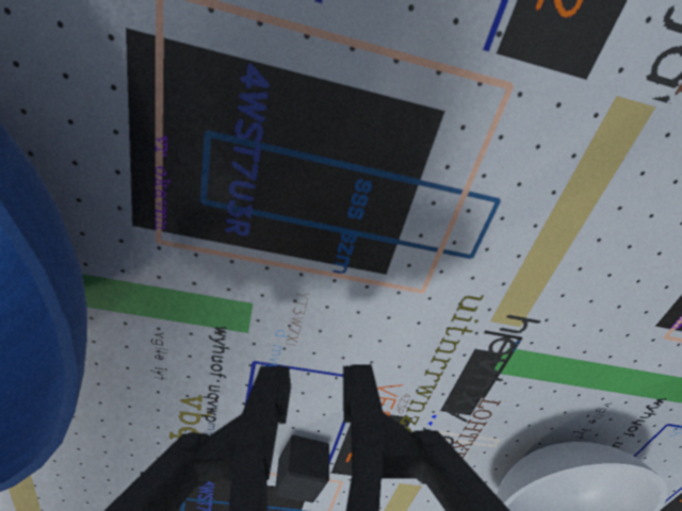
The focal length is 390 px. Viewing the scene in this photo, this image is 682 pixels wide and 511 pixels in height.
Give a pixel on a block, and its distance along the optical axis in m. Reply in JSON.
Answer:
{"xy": [303, 470], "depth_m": 0.184}

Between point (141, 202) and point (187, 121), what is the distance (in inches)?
1.34

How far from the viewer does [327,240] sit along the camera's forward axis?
141 mm

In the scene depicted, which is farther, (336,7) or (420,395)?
(420,395)

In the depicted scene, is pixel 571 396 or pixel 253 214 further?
pixel 571 396

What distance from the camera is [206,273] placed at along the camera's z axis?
0.147m

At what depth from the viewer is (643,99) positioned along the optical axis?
119 mm

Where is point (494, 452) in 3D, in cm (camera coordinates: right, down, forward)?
(8.4, 10.8, 21.1)

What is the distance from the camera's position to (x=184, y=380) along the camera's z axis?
176 millimetres

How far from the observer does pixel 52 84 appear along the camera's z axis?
11.3 centimetres

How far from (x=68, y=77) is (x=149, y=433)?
166 mm

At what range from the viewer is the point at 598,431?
0.203 meters

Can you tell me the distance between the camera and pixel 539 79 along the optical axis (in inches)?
4.54

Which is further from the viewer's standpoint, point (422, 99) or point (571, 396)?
point (571, 396)

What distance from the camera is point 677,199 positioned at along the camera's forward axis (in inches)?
5.37

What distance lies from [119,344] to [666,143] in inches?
8.58

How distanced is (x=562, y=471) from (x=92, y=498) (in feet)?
0.834

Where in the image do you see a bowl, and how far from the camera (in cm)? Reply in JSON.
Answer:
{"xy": [582, 483], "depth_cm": 22.1}

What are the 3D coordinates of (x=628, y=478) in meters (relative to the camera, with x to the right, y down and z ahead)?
(0.154, 0.119, 0.206)
